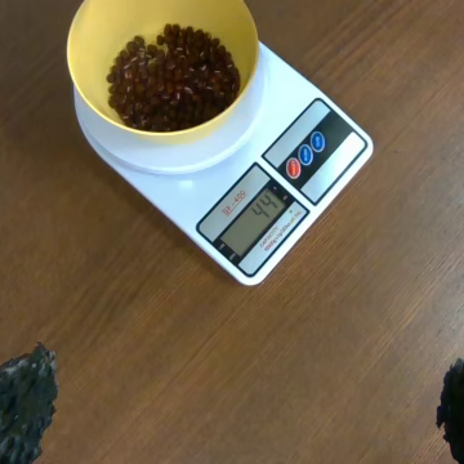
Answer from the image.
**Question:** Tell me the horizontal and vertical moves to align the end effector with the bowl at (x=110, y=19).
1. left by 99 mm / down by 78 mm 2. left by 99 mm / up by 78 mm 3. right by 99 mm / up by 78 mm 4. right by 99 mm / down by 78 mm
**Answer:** 2.

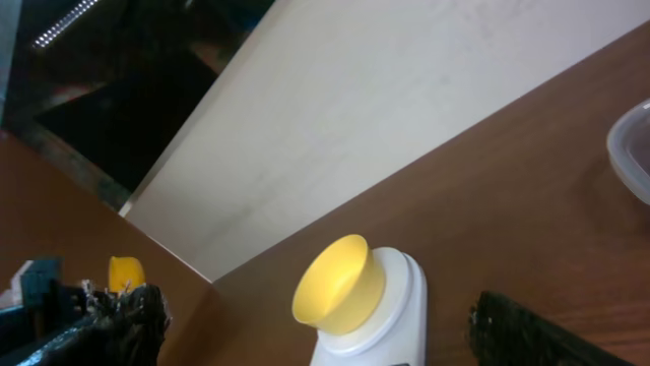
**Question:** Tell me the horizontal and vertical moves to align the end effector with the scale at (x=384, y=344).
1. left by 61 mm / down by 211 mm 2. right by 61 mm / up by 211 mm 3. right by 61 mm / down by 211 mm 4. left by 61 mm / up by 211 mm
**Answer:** 3.

